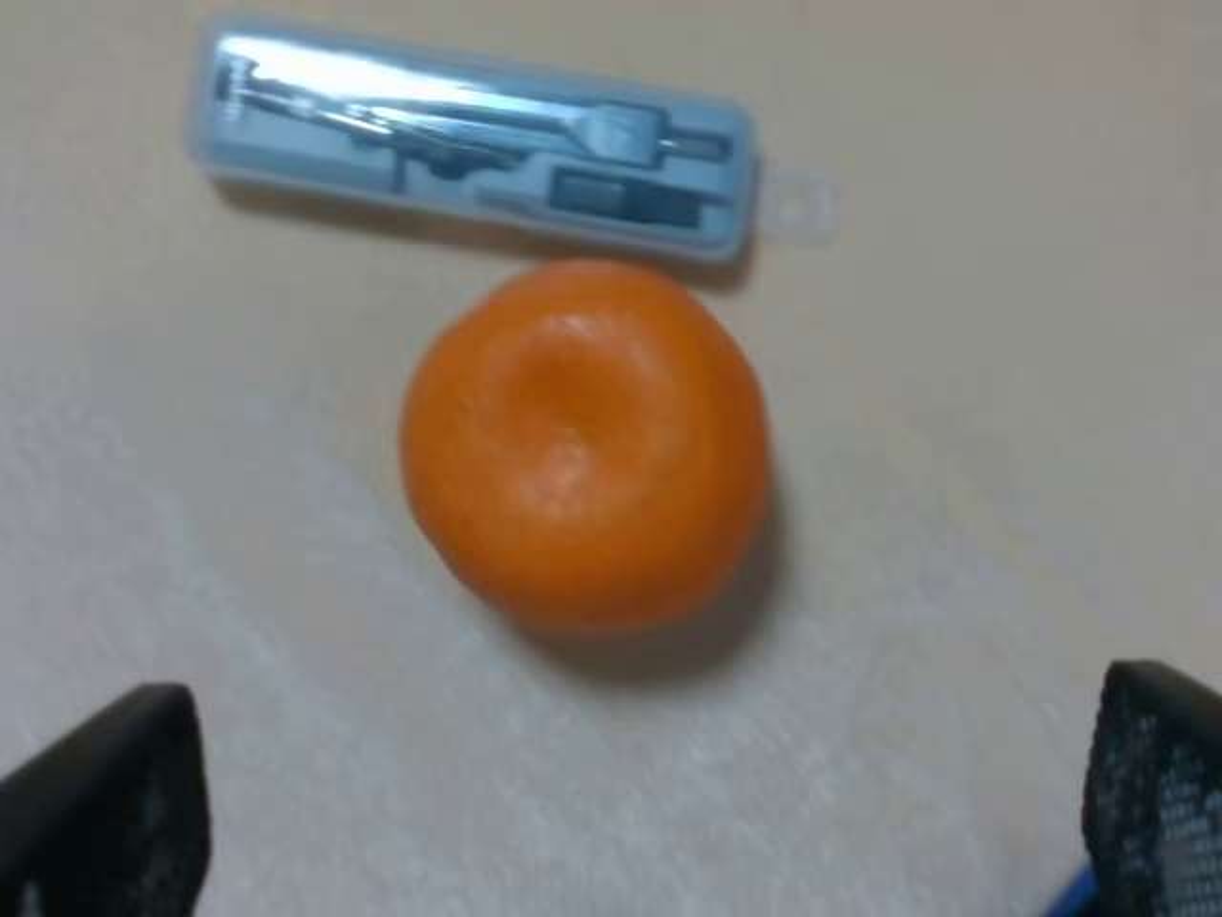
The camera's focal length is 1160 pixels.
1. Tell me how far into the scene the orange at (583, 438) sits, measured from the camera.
roughly 8.3 in
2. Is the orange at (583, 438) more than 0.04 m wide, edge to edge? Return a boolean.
true
